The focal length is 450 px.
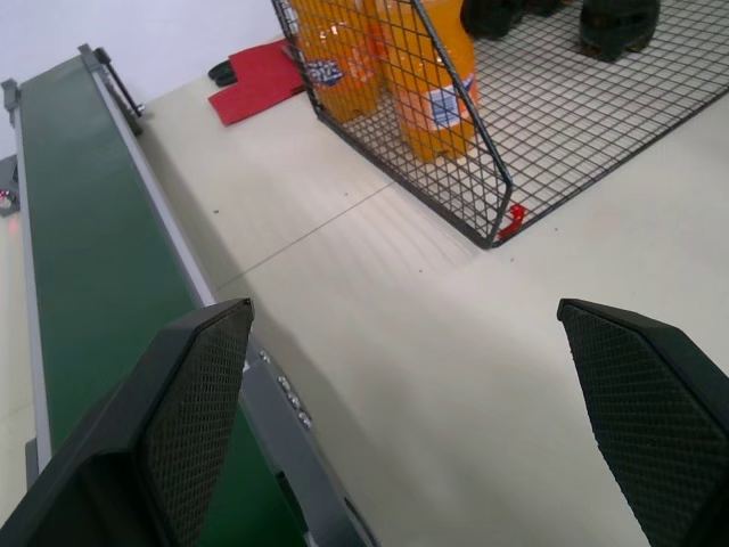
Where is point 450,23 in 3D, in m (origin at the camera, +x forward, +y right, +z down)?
(0.290, 0.056, -0.165)

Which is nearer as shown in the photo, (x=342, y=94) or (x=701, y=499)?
(x=701, y=499)

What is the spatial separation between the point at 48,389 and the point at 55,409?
0.048 ft

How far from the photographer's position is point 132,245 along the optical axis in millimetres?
263

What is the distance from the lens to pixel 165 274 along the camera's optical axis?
238mm

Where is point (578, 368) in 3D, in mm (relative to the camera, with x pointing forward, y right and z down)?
(100, 48, 21)

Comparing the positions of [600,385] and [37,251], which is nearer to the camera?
[600,385]

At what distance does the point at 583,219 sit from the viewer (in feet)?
0.926

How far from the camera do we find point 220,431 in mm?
82

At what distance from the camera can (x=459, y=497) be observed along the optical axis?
20.3cm

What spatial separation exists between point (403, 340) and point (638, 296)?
130 millimetres

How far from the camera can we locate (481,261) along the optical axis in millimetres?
285

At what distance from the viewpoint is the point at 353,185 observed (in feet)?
1.217

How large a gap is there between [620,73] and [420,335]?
0.287 metres

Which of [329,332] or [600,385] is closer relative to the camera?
[600,385]

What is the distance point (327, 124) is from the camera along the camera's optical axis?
1.438 feet

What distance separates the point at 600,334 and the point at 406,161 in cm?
29.9

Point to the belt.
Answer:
[80, 227]
